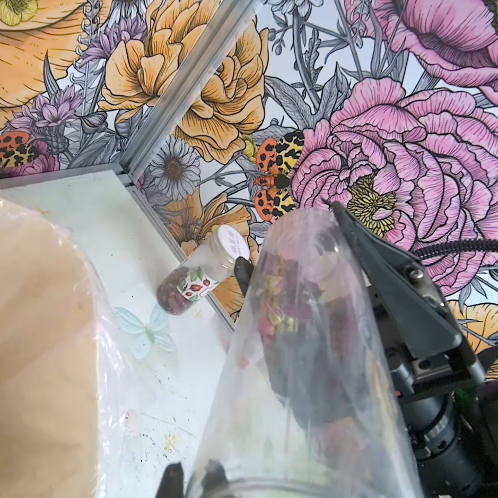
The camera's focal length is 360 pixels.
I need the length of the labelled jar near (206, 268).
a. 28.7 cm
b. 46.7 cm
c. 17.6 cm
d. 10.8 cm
c
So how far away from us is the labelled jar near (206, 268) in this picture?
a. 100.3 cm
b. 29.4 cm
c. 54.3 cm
c
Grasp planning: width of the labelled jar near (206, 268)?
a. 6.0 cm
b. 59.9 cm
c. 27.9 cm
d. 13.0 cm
a
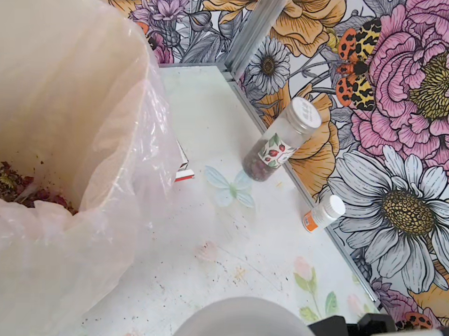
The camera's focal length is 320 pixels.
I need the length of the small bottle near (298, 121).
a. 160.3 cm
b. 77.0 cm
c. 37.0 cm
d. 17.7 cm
d
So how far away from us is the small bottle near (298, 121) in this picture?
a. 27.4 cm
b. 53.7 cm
b
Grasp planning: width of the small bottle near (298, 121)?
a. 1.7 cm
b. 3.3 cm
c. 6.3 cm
c
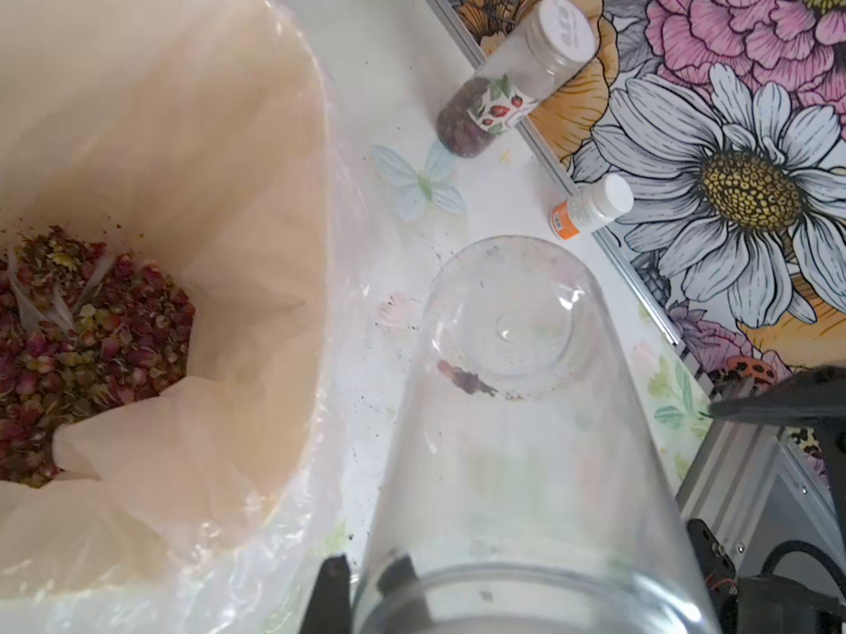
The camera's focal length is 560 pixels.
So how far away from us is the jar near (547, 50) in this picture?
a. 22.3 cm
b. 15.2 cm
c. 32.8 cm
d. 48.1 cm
d
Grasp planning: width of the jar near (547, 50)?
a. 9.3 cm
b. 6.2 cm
b
